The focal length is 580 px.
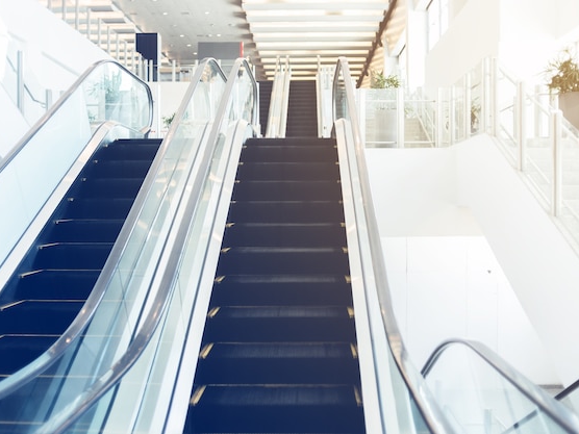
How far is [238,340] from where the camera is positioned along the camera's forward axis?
13.0 ft

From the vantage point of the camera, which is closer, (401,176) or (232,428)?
(232,428)

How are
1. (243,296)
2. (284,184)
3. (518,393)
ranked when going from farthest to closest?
1. (284,184)
2. (243,296)
3. (518,393)

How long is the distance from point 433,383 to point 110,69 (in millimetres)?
4980

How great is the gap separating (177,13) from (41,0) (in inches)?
338

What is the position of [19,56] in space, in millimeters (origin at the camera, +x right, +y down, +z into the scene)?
(-3075, -1825, 6685)

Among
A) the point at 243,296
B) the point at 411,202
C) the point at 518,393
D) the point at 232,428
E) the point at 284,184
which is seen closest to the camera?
the point at 518,393

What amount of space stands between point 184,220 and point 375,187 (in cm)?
454

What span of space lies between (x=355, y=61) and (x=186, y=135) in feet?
69.1

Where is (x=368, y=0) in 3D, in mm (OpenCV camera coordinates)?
(2311, -6363, 17109)

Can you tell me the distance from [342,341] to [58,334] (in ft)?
6.23

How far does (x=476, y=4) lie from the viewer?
10.9m

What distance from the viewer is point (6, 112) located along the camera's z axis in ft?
19.7

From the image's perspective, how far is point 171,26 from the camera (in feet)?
69.9

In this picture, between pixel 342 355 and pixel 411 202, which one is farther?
pixel 411 202

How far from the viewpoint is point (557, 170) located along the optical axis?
4389 millimetres

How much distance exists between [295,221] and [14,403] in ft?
10.4

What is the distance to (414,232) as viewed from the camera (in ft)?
26.8

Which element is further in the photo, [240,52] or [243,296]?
[240,52]

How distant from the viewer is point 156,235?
410 centimetres

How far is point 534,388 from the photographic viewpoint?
2312 millimetres

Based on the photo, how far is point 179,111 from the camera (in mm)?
5198

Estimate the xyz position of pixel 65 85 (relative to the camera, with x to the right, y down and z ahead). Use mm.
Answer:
(-4455, -2605, 11651)
